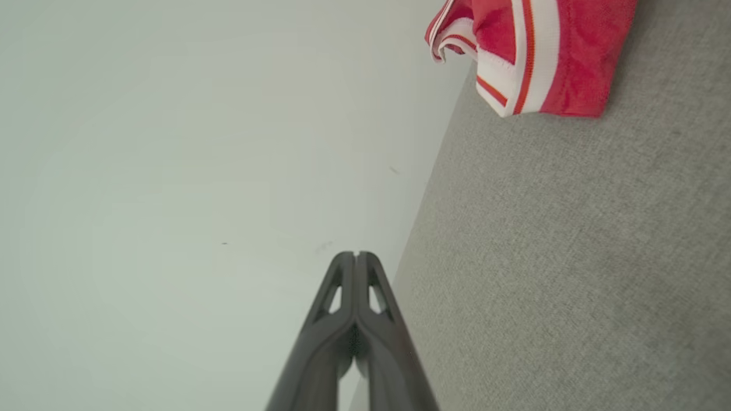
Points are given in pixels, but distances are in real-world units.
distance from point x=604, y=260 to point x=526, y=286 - 57 mm
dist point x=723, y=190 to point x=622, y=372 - 80 mm
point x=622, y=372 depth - 153 mm
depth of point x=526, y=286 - 221 mm
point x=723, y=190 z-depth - 125 mm
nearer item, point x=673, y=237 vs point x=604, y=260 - Point x=673, y=237
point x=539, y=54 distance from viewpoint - 149 mm
